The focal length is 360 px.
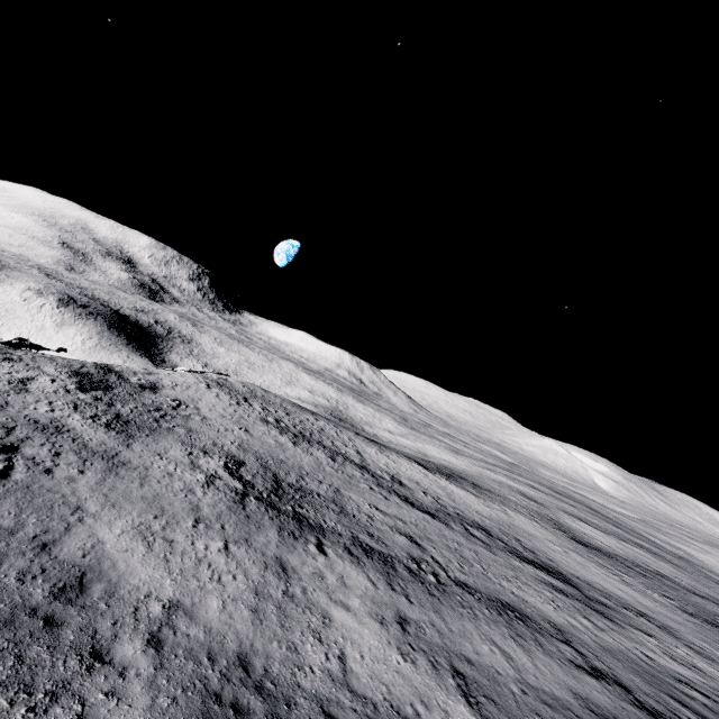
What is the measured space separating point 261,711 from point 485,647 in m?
8.70

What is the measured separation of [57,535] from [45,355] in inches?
976

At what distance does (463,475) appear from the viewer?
2381 inches

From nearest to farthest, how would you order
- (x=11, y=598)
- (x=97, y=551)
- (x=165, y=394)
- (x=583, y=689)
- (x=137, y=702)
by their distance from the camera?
(x=137, y=702) → (x=11, y=598) → (x=97, y=551) → (x=583, y=689) → (x=165, y=394)

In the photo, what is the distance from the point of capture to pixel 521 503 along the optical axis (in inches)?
2087

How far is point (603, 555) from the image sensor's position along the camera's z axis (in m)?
40.5

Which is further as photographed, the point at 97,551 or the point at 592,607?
the point at 592,607

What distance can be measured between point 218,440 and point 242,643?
17106mm

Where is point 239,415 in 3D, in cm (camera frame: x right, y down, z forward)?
(-1118, 520, 3359)

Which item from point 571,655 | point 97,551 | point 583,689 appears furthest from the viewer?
point 571,655

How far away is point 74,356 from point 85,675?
308 ft

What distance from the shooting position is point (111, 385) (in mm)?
26188

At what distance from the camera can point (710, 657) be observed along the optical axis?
2038cm

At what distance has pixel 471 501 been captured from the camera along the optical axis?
129ft

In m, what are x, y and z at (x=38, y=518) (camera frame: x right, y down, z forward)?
(-8.96, 4.44, 10.04)

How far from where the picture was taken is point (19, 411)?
16.6m

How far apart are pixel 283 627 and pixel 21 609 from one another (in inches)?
226

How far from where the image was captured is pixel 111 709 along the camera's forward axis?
19.7 ft

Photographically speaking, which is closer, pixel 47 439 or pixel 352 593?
pixel 352 593

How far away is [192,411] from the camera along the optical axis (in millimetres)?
28391

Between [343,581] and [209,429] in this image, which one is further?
[209,429]

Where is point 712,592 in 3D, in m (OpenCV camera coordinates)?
(46.53, 30.70, 47.34)

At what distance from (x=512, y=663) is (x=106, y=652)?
476 inches
